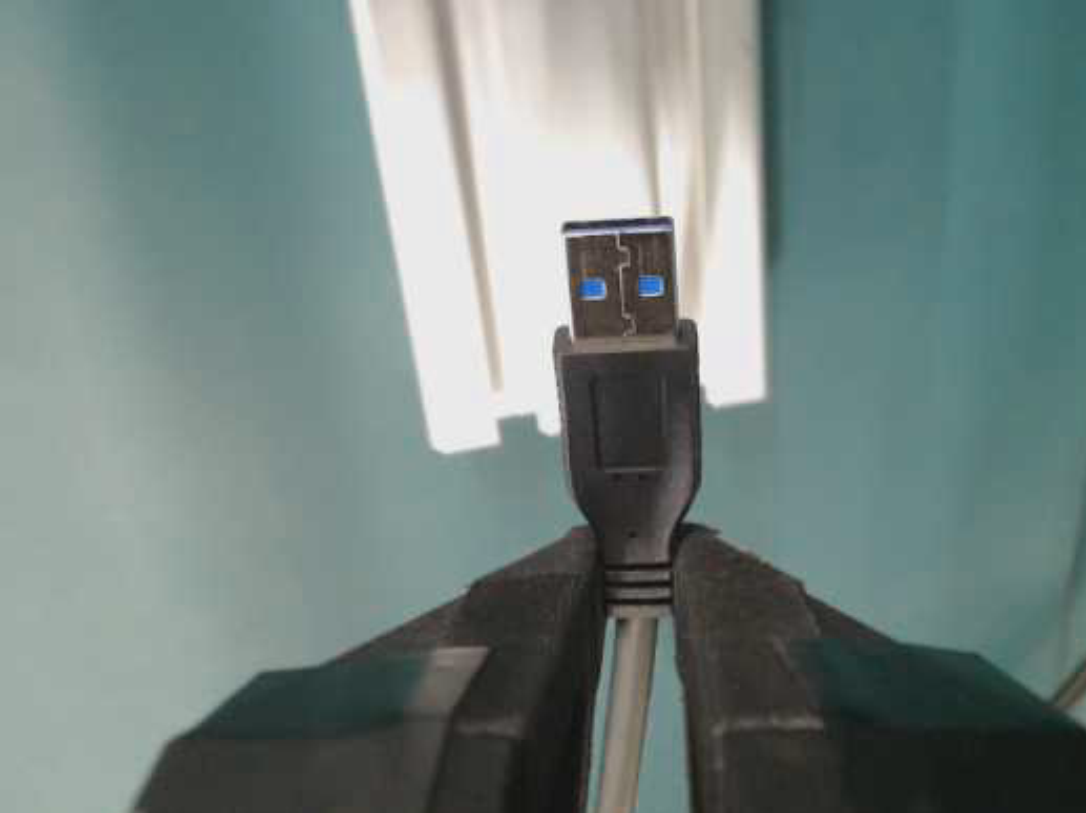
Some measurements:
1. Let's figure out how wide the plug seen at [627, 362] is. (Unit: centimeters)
Around 1.6 cm, I'd say.
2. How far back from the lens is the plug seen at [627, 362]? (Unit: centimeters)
About 15.2 cm.
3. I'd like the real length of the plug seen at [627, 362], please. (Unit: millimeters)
45 mm, roughly.
